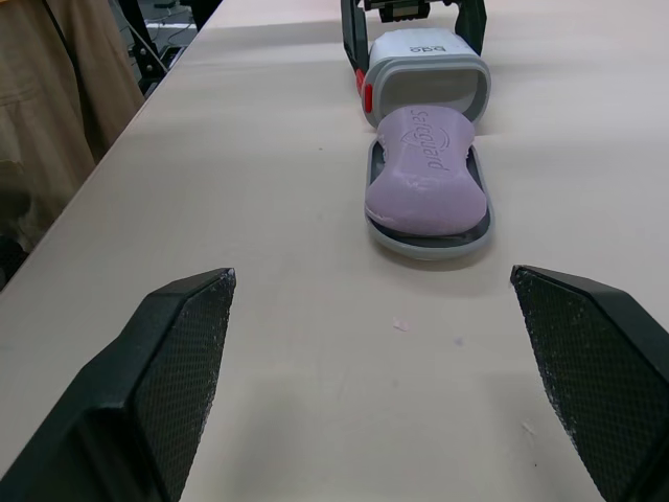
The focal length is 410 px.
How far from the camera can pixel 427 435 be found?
0.363 feet

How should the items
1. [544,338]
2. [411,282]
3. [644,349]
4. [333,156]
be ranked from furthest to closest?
[333,156] > [411,282] > [544,338] > [644,349]

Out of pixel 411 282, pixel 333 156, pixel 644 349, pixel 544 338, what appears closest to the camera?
pixel 644 349

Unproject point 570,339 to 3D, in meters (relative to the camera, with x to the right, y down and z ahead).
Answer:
(0.045, 0.017, 0.078)

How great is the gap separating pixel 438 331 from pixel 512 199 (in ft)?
0.28

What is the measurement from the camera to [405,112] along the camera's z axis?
207 mm

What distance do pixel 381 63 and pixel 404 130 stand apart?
0.05m

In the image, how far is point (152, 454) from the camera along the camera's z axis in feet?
0.20

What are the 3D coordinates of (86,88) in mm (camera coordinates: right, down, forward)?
(-401, -262, 639)

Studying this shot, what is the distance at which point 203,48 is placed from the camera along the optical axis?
17.46 inches

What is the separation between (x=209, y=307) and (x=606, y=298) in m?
0.07

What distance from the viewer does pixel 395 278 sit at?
0.15m

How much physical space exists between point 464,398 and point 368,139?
171 mm

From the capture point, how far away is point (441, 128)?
19.7 cm

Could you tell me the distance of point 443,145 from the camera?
18.5cm

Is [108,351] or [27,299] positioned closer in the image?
[108,351]

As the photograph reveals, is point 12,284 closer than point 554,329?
No

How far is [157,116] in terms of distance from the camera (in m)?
0.29

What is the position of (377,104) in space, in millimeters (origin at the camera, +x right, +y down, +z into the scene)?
(23, -85, 231)

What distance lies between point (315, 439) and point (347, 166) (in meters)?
0.15

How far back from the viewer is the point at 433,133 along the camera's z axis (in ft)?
0.63

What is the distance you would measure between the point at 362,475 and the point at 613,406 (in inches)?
2.55

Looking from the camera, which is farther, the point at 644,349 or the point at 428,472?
the point at 428,472
